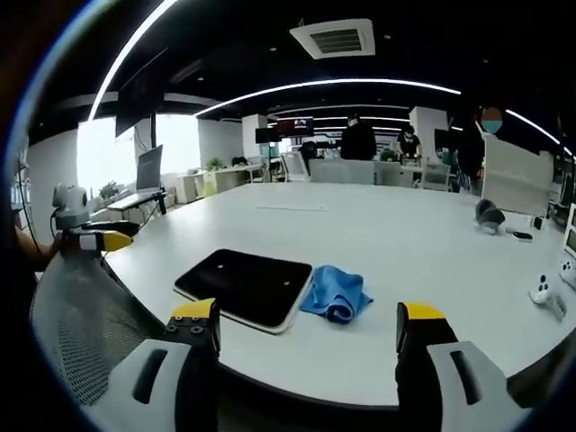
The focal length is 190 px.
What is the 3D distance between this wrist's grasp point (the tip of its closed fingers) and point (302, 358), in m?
0.10

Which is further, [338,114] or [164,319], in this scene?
[338,114]

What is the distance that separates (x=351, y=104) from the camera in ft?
15.66

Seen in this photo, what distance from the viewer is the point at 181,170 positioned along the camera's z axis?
4.31 meters

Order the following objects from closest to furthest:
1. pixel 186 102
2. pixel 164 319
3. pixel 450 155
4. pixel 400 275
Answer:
pixel 164 319 < pixel 400 275 < pixel 450 155 < pixel 186 102

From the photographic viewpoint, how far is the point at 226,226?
56.5 cm

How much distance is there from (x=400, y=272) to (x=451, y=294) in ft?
0.36

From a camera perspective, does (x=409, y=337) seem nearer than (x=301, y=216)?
Yes

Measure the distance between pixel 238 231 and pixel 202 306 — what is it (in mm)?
444

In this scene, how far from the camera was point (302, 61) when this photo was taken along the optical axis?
2690 mm

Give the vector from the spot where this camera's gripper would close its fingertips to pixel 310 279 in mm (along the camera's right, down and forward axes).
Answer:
(6, 43, 172)

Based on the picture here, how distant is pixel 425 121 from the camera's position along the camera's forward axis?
4.05 meters

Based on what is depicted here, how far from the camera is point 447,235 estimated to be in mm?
414

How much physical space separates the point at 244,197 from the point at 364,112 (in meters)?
5.54

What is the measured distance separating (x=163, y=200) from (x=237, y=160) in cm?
411.3

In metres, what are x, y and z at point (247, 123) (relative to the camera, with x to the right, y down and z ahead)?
(-1.886, -3.372, 5.937)

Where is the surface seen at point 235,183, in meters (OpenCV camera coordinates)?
(-1.576, -0.872, 4.369)

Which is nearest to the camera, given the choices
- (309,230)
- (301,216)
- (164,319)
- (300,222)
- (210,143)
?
(164,319)

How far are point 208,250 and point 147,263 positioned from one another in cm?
17.4

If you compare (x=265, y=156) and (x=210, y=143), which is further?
(x=210, y=143)

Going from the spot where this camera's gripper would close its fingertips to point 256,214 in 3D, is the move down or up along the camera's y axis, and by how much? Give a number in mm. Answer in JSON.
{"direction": "up", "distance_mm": 71}

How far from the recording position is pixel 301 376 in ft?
0.47

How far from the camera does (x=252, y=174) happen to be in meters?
4.44

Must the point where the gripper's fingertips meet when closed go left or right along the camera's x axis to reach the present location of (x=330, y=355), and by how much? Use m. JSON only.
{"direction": "right", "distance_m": 0.022}

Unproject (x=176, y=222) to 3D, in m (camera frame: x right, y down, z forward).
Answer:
(-0.479, 0.014, 0.625)

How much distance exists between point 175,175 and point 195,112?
1.83m

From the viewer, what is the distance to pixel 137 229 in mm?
545
